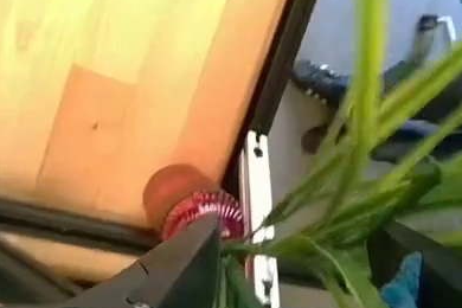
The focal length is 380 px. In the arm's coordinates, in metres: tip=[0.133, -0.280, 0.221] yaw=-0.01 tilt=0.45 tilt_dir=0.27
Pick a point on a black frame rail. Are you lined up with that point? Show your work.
Black frame rail: pixel (274, 78)
Going straight down, the gripper lands at: (140, 129)
Gap right in the image ≈ 0.116 m
Gap up in the image ≈ 0.040 m
Image right, in the arm's axes = (cos(yaw), sin(yaw)) = (cos(-0.01), sin(-0.01)) = (1.000, -0.010)
Image up, in the arm's axes = (-sin(yaw), cos(yaw)) = (0.010, 1.000)
Move = gap right × image right + gap up × image up = 0.116 × (1.000, -0.010) + 0.040 × (0.010, 1.000) = (0.116, 0.039) m
Target = tip + move = (0.133, -0.280) + (0.116, 0.039) = (0.249, -0.241) m
Distance to move = √(0.116² + 0.039²) = 0.122 m
Lined up (within 0.02 m)? 0.122 ≥ 0.02, so no
